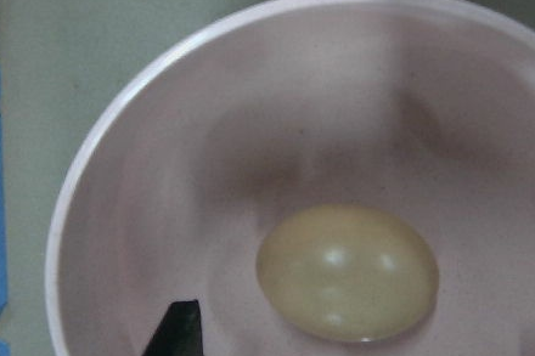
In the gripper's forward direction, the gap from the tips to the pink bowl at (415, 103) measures 3.1 cm.
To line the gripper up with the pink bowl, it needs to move 1.7 cm right.
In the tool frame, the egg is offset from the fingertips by 0.7 cm left, 1.1 cm up and 0.5 cm forward.
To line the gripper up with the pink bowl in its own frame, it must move 5.7 cm up.
